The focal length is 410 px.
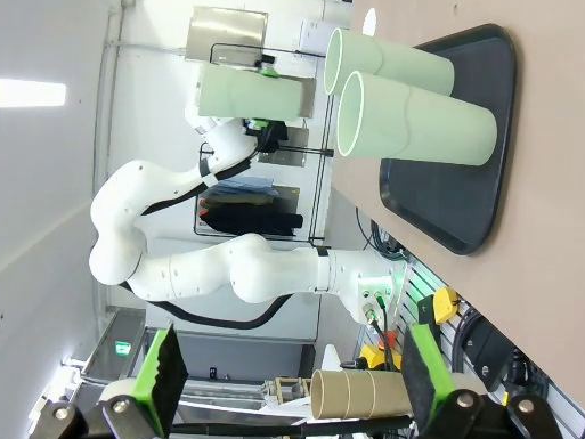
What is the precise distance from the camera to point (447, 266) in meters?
0.486

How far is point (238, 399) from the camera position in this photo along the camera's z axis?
11.225ft

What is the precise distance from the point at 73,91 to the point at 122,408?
376.0 cm

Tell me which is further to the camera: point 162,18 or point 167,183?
point 162,18

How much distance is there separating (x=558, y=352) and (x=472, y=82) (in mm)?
319

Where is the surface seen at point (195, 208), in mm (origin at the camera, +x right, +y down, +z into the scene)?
(-1023, -120, 4288)

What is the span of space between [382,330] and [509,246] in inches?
23.78

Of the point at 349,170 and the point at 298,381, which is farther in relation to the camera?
the point at 298,381

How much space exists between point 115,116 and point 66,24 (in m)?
1.359

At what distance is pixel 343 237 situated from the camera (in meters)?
3.889

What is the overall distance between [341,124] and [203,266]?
0.582 m

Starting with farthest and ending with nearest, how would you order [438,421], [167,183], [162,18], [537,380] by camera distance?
1. [162,18]
2. [167,183]
3. [537,380]
4. [438,421]

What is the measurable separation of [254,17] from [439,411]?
4.451 metres

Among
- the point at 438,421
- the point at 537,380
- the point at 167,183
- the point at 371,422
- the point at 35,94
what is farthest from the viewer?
the point at 35,94

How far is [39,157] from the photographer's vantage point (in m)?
2.719

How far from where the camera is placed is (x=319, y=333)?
4591mm

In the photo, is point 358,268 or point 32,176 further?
point 32,176

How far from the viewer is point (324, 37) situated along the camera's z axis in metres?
3.913

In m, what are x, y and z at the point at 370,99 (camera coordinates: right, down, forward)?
(0.071, -0.110, 0.364)

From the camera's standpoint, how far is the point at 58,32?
267.7 cm

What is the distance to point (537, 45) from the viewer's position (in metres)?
0.326

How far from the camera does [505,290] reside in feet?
1.209

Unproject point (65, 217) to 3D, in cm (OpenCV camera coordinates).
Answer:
(-199.0, -2.0, 326.1)
